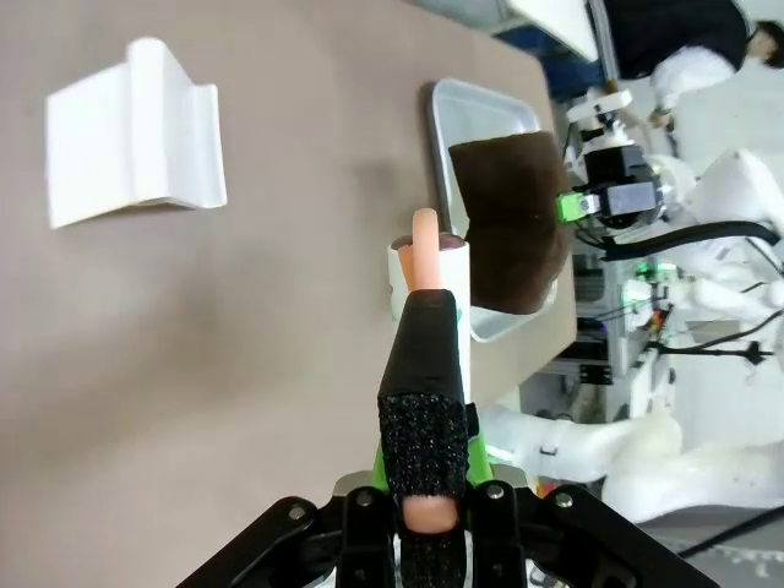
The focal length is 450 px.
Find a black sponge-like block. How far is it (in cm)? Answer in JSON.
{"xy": [423, 425], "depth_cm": 10.3}
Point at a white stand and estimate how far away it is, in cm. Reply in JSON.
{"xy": [131, 129], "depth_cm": 22.5}
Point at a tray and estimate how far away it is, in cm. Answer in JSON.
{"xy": [467, 110], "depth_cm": 60.9}
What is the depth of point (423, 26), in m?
0.545
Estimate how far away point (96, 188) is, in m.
0.245
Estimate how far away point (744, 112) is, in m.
2.231
